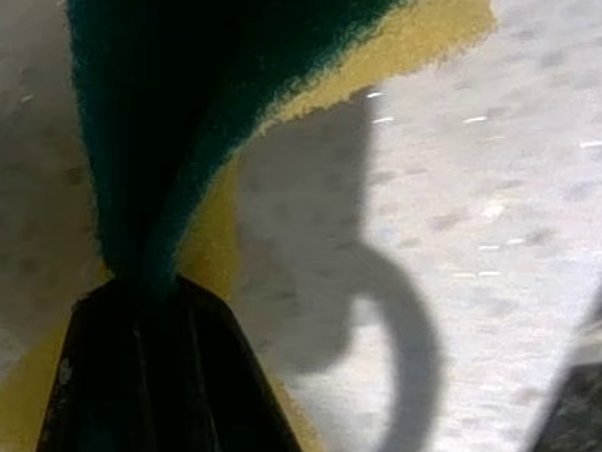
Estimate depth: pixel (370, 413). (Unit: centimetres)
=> Around 16.9 cm.
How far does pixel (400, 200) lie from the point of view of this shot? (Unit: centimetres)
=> 15.8 cm.
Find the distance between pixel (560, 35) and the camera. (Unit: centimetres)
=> That's 15.9 cm.
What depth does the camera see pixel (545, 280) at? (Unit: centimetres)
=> The camera is 17.2 cm from pixel (545, 280).
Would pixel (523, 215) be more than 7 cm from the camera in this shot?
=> Yes
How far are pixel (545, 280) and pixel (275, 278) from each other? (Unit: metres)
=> About 0.046 m, straight-line.
